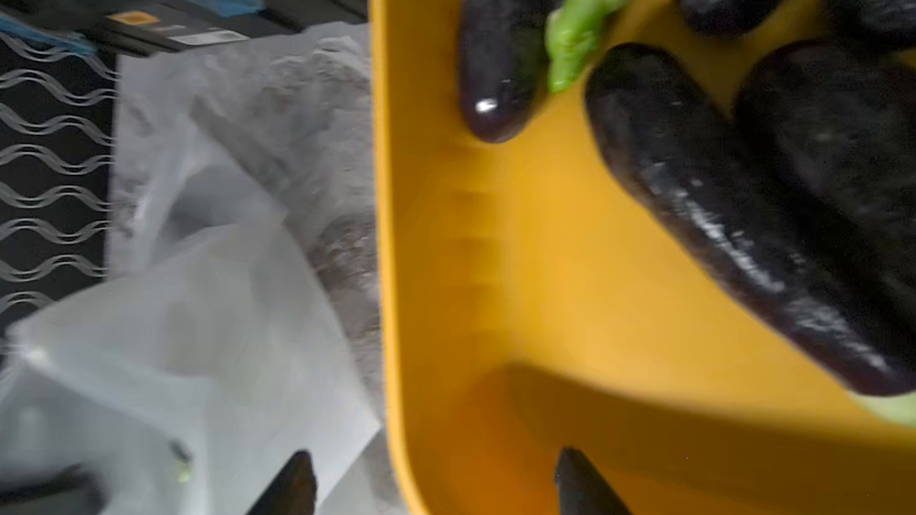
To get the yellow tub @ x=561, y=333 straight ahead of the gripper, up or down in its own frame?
down
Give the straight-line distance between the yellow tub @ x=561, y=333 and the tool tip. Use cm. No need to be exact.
13
